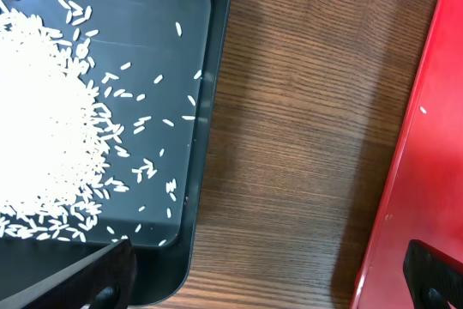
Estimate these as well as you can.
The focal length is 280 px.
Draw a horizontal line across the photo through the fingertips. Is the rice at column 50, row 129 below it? no
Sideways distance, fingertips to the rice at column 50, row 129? left: 0.124m
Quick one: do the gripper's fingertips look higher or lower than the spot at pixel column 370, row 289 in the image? higher
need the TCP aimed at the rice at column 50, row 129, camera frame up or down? up
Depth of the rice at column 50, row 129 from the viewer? about 0.154m
